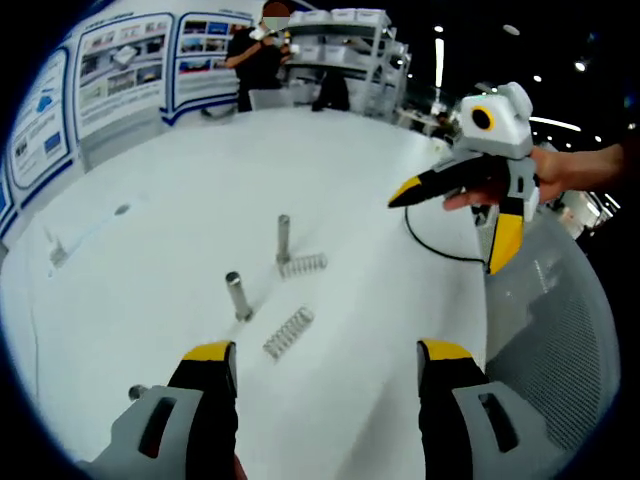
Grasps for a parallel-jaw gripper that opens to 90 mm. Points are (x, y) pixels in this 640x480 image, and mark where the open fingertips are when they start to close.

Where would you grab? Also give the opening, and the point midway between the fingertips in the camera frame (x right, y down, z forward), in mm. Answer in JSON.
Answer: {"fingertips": [[267, 241], [298, 242]], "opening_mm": 33, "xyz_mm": [-42, -3, 219]}

